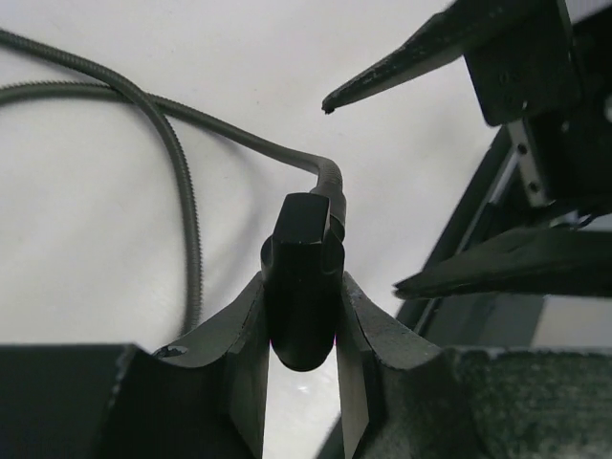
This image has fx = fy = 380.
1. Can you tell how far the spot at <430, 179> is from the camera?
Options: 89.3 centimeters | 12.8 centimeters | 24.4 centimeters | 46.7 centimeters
46.7 centimeters
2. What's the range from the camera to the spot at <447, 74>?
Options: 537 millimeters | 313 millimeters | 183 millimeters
537 millimeters
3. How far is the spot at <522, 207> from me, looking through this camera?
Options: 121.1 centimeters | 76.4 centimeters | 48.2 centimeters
48.2 centimeters
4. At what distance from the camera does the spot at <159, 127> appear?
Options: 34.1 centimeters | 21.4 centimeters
34.1 centimeters
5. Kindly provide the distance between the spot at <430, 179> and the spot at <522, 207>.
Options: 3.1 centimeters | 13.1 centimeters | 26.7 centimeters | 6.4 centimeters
13.1 centimeters
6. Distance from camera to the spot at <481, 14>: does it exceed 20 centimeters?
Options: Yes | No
No
